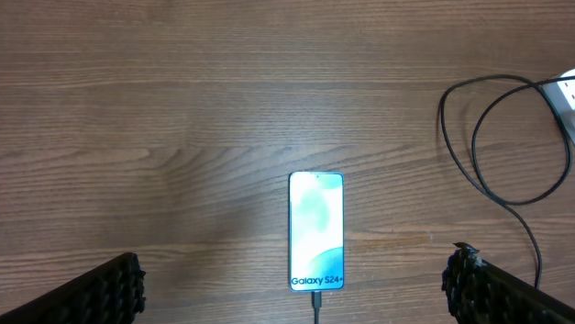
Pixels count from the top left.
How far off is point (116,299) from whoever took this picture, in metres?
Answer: ~0.071 metres.
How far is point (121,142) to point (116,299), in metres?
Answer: ~0.357 metres.
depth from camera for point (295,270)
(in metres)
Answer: ~0.394 metres.
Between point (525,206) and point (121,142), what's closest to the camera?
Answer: Point (121,142).
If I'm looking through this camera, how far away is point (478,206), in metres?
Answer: ~0.457 metres.
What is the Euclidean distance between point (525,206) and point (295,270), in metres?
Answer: ~0.383 metres.
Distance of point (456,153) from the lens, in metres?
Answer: ~0.459 metres.
